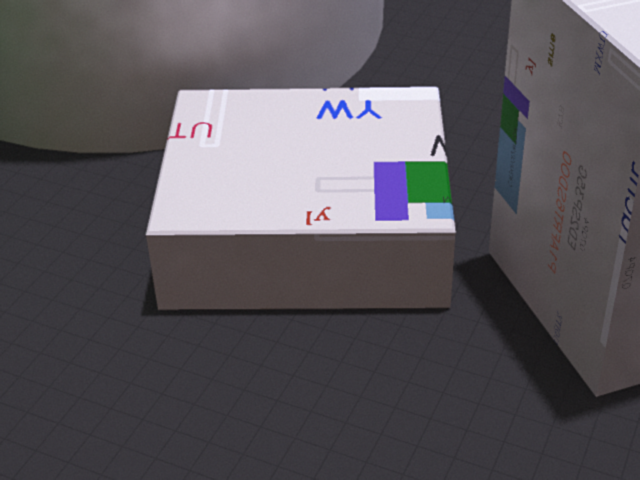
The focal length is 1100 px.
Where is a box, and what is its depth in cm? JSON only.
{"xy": [303, 201], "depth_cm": 30.7}
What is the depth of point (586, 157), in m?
0.261
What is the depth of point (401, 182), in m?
0.313
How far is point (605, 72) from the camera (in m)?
0.244
